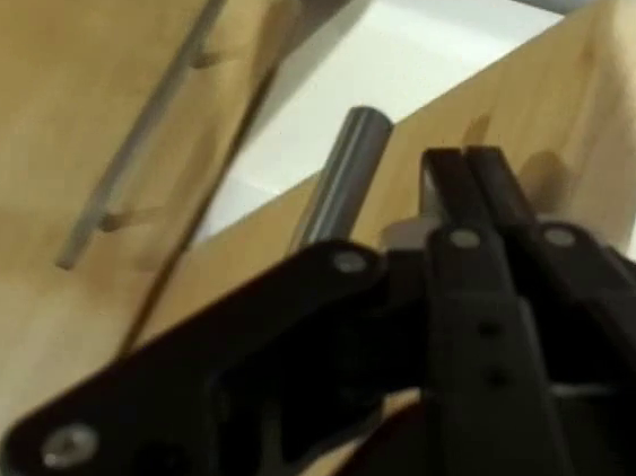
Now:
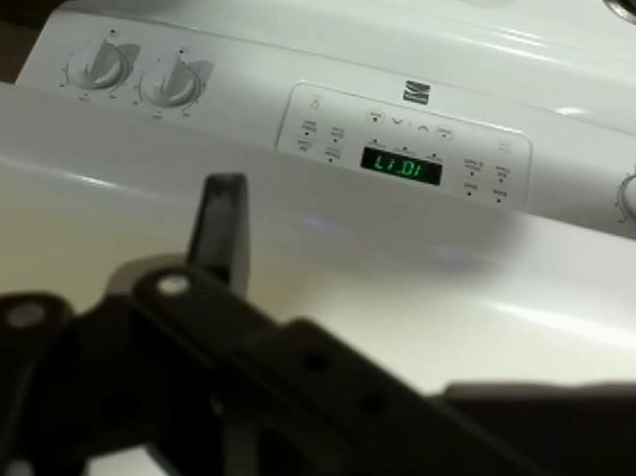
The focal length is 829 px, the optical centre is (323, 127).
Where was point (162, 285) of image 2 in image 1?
on the gripper
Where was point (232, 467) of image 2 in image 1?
on the gripper
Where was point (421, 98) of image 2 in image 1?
out of view
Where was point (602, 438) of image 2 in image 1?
on the gripper
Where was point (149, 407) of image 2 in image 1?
on the gripper
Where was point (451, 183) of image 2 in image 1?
out of view
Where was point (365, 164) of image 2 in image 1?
out of view
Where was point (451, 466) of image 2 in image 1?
on the gripper
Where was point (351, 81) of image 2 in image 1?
out of view
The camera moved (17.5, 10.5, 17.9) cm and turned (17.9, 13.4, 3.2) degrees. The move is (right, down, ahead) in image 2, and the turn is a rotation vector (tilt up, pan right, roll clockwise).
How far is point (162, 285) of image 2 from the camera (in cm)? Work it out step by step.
Match in image 1: it moves with the camera, so can't triangulate
Depth: about 11.4 cm
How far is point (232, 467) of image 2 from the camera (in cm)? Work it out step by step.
Match in image 1: it moves with the camera, so can't triangulate
Depth: about 9.9 cm
